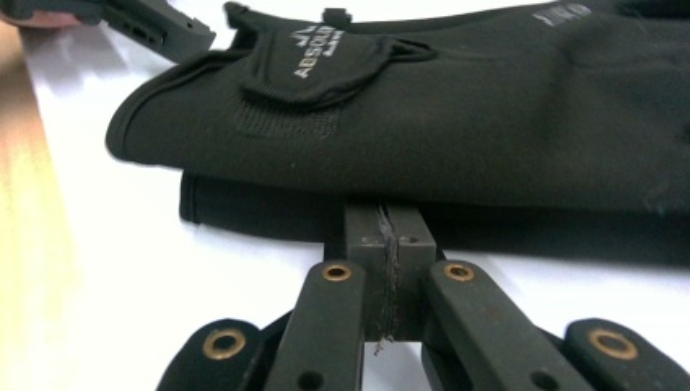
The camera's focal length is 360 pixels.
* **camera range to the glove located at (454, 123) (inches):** 4.1
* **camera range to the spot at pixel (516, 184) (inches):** 3.8
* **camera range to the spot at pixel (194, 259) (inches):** 5.0
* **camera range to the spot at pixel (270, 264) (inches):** 4.3
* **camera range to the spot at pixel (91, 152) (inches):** 6.2
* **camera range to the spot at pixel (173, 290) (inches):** 4.9
